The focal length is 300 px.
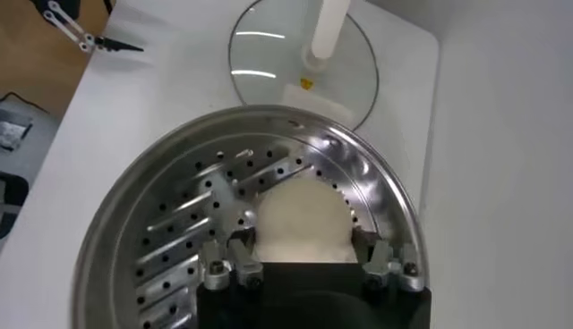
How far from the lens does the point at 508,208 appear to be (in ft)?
1.31

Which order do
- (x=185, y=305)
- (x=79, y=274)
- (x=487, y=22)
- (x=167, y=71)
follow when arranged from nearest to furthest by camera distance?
(x=79, y=274)
(x=185, y=305)
(x=167, y=71)
(x=487, y=22)

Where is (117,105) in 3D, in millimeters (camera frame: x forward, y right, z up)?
(441, -257, 93)

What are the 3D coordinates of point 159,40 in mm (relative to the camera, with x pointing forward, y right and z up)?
(477, -211, 206)

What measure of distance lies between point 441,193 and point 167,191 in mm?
458

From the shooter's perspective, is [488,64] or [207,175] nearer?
[207,175]

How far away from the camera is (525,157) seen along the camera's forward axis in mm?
402

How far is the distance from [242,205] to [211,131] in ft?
0.27

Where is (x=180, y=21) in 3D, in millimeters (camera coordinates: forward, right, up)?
(493, -183, 246)

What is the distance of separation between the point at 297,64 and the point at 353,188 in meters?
0.29

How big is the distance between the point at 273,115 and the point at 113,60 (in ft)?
1.09

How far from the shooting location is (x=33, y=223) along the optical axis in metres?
0.39

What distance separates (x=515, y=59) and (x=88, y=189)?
672mm

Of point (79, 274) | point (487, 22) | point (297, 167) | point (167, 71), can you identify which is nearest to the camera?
point (79, 274)

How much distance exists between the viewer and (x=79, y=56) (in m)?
1.11

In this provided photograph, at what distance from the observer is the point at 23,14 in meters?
1.09

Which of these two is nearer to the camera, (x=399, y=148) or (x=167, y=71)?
(x=167, y=71)

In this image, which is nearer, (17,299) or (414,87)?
(17,299)

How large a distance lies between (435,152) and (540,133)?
0.19 metres

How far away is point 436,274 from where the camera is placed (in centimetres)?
47.9

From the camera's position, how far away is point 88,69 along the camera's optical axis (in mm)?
439

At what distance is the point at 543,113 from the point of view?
1.303 ft

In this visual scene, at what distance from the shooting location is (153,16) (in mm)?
482
